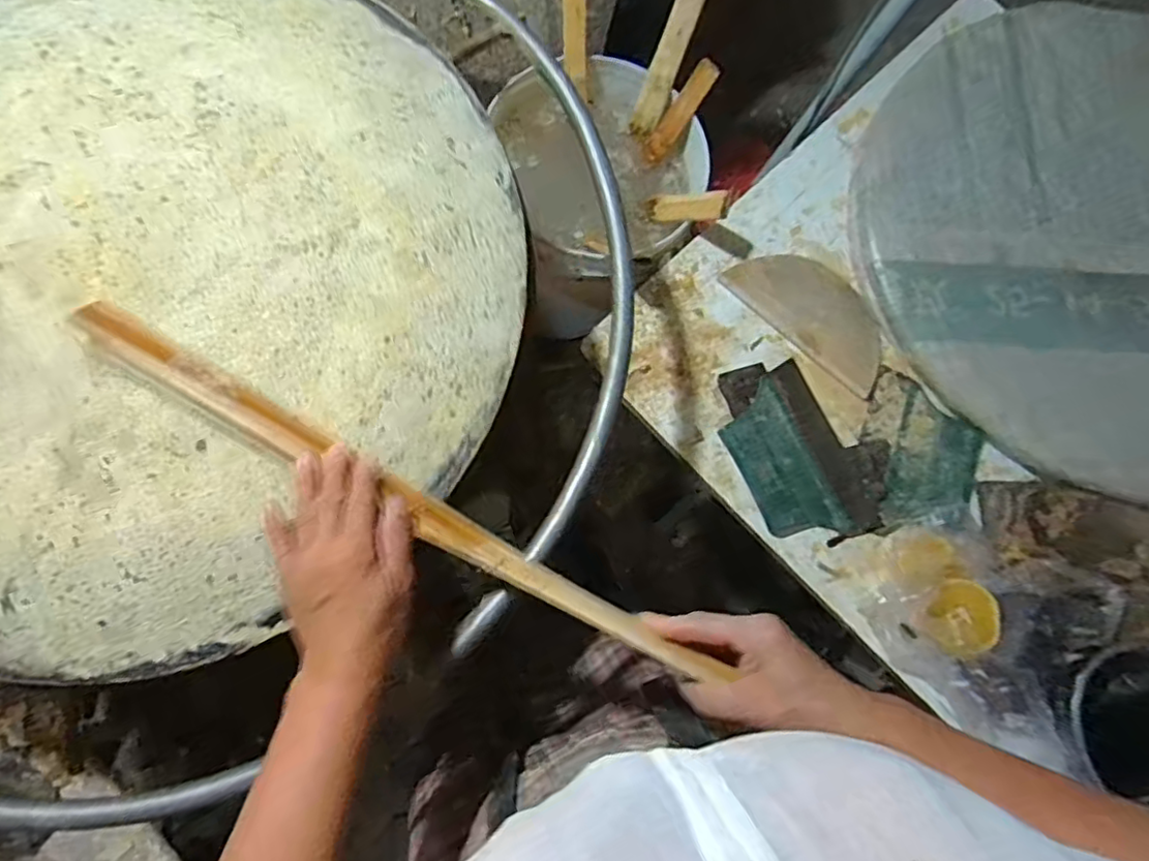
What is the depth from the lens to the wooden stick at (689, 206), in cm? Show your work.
Opposite edges: (649, 212), (729, 204)
True span across the view ≈ 9.7 cm
Span in the image = √((729 - 649)² + (212 - 204)²) = 80 px
Focal length ≈ 640 px
Depth = focal length · true span / span in the image = 640 · 9.7 / 80 = 77.6 cm
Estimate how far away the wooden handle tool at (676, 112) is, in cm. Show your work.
Opposite edges: (716, 64), (648, 163)
True span across the view ≈ 15.2 cm
Span in the image = √((716 - 648)² + (163 - 64)²) = 120 px
Depth = focal length · true span / span in the image = 640 · 15.2 / 120 = 81.1 cm
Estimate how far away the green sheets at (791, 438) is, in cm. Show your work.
Opposite edges: (756, 366), (847, 537)
True span across the view ≈ 21.4 cm
Span in the image = √((847 - 756)² + (537 - 366)²) = 194 px
Depth = focal length · true span / span in the image = 640 · 21.4 / 194 = 70.6 cm
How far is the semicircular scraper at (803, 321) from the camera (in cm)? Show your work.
Opposite edges: (729, 267), (874, 388)
True span across the view ≈ 22.4 cm
Span in the image = √((874 - 729)² + (388 - 267)²) = 189 px
Depth = focal length · true span / span in the image = 640 · 22.4 / 189 = 75.9 cm
